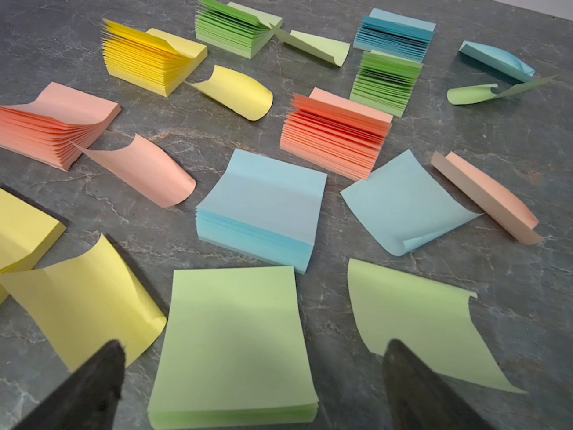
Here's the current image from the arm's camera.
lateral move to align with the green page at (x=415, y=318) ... right: 9.8 centimetres
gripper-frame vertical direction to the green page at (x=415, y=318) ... down
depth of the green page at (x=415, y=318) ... 17.8 centimetres
